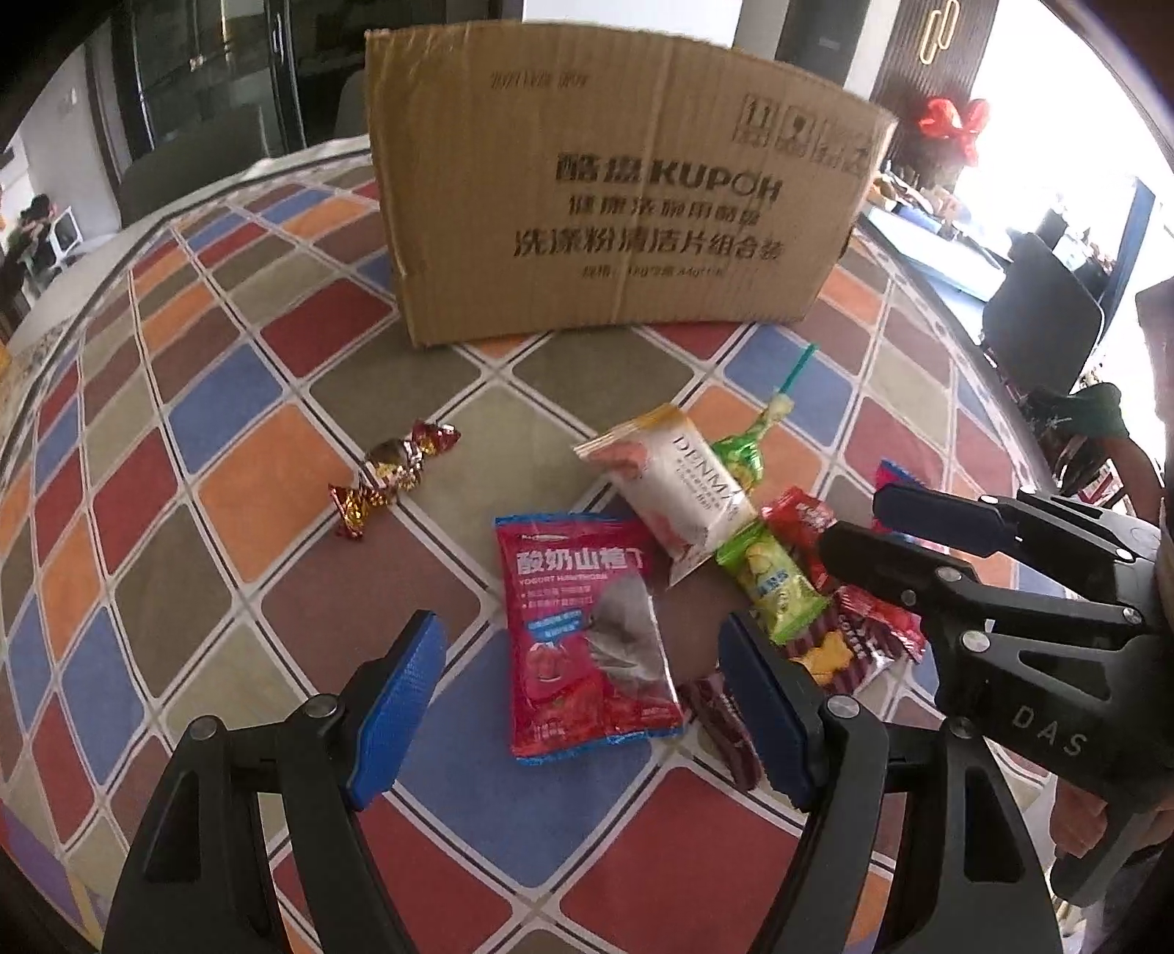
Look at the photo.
Q1. Grasp planning: width of the red yogurt hawthorn packet @ (588, 632) (inches)? Answer in a sentence.
A1. The breadth of the red yogurt hawthorn packet @ (588, 632) is about 1.8 inches.

Q2. how far away is the red yogurt hawthorn packet @ (588, 632) from the camera in this shot
[inches] Answer in a sentence.
A2. From where the picture was taken, the red yogurt hawthorn packet @ (588, 632) is about 5.2 inches away.

Q3. Where along the depth axis is the brown cardboard box @ (617, 184), counting from the camera (inches)? Answer in a sentence.
A3. The range from the camera to the brown cardboard box @ (617, 184) is 5.7 inches.

Q4. What's the distance between the brown cardboard box @ (617, 184) and the red yogurt hawthorn packet @ (588, 632) (inches)? Answer in a sentence.
A4. The brown cardboard box @ (617, 184) and the red yogurt hawthorn packet @ (588, 632) are 6.4 inches apart.

